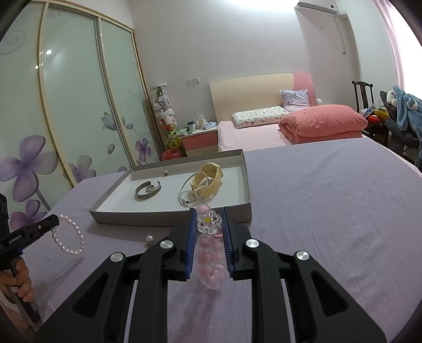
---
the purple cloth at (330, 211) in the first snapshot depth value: 19.9 centimeters
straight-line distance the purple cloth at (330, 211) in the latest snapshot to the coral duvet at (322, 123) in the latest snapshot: 104.3 centimeters
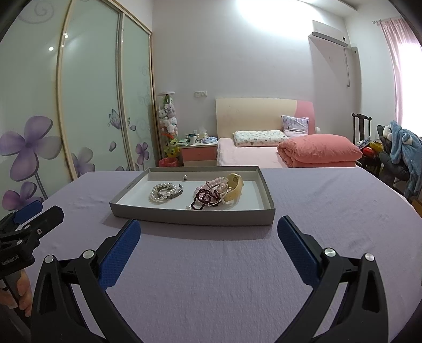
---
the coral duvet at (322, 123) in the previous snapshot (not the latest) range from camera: 94.4 centimeters
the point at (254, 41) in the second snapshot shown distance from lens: 177.5 centimeters
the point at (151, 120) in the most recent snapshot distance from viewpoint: 214.0 centimeters
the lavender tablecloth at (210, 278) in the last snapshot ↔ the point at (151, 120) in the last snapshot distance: 229.1 centimeters
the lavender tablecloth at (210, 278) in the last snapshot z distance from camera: 18.4 centimeters
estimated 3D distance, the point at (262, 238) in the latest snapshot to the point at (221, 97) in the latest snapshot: 220.4 centimeters
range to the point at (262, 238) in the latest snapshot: 24.4 centimeters
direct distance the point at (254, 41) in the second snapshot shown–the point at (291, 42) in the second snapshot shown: 60.7 centimeters
